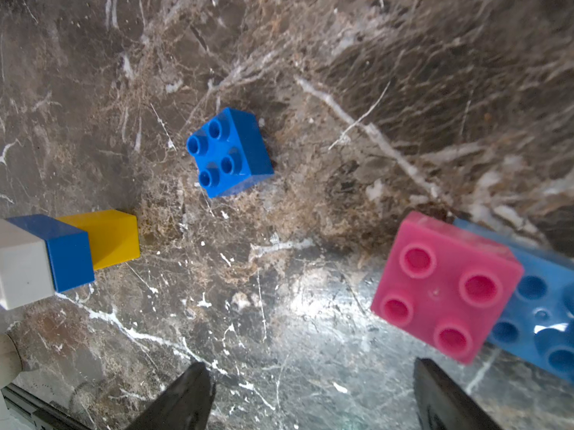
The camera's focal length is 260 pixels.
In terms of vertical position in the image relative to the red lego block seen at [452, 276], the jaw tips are further down.
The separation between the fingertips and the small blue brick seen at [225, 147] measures 10.0 cm.
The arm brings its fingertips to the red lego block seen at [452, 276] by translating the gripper 3.8 cm right, 4.5 cm up and 0.4 cm back.
